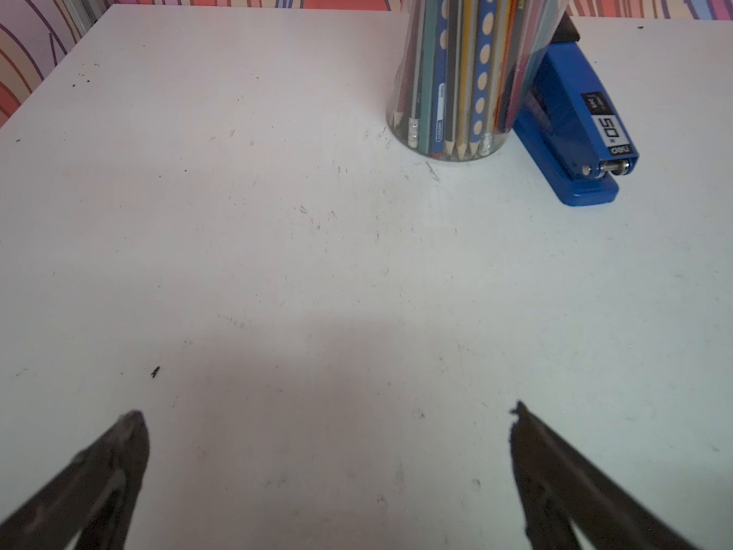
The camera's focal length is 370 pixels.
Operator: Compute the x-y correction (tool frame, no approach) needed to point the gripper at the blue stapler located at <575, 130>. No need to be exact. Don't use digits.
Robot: Right by fourteen centimetres, up by four centimetres
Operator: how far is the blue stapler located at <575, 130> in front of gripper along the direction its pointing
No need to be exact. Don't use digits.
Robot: Fifteen centimetres
